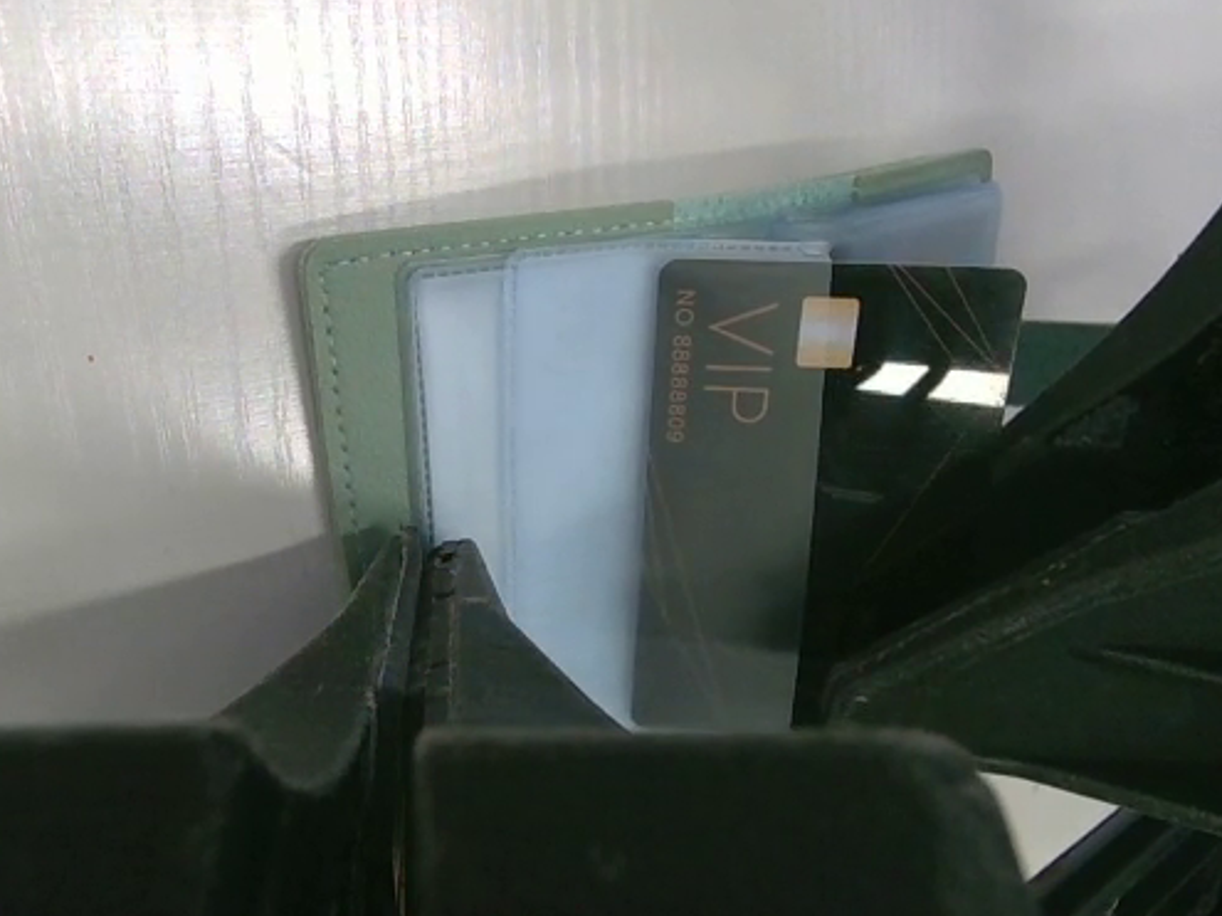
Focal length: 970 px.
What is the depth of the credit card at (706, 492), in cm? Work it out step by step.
Real span ≈ 2.7 cm
Edge pixels: (647, 489), (812, 499)
Span in pixels = sqrt((812 - 647)^2 + (499 - 489)^2) = 165 px
Depth = focal length * real span / span in pixels = 970 * 2.7 / 165 = 15.9 cm
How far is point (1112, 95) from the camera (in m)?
0.25
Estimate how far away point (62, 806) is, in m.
0.03
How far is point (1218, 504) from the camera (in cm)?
12.1
